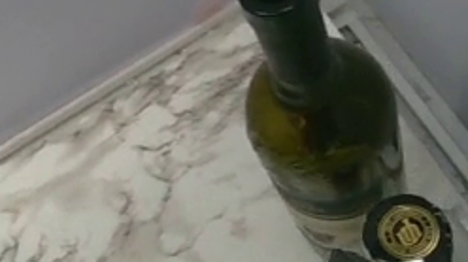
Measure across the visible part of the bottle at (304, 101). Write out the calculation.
Physical size ≈ 6.8 cm
Edges: (249, 133), (375, 61)
Size in the image = √((375 − 249)² + (133 − 61)²) = 145 px
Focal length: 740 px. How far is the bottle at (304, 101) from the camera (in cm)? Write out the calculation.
Depth = focal length × physical size ÷ size in the image = 740 × 6.8 ÷ 145 = 34.7 cm
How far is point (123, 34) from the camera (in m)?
0.623
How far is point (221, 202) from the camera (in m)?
0.569
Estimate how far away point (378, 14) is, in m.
0.609
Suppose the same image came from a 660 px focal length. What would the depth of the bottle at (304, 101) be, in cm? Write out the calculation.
Depth = focal length × physical size ÷ size in the image = 660 × 6.8 ÷ 145 = 31.0 cm
